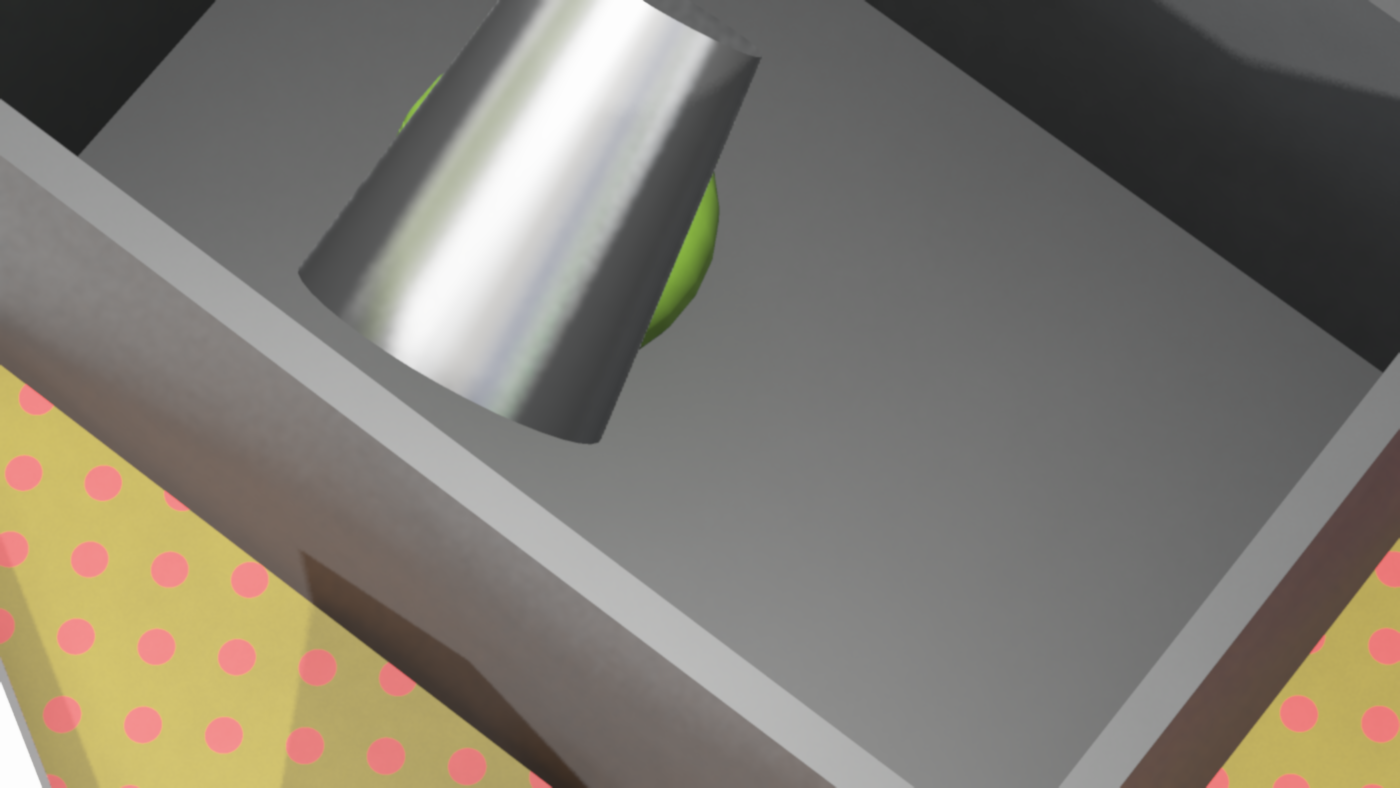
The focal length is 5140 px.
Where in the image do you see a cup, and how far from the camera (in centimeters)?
(539, 204), 103.3 centimeters

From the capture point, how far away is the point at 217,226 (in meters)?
1.17

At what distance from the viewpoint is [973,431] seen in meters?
1.16

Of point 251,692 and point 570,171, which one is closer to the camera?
point 570,171

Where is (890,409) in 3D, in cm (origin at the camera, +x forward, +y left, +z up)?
(115.9, -4.3, -0.3)

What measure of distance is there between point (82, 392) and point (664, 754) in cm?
17.6

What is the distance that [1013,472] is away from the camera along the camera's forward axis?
1.15 m

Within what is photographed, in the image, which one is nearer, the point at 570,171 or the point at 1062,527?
the point at 570,171

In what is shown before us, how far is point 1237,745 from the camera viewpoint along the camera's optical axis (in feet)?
3.72

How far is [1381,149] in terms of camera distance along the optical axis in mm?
1064

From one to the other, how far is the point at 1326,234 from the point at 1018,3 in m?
0.09

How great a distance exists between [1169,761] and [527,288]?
0.523 ft

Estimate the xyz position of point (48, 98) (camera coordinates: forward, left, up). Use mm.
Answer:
(1137, 144, 65)

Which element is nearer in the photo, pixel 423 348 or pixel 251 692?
pixel 423 348

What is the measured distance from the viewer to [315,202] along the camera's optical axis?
1174 millimetres

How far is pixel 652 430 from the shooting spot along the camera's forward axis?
115.7 cm

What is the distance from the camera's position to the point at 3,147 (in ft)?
3.28

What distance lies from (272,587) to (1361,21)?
285mm
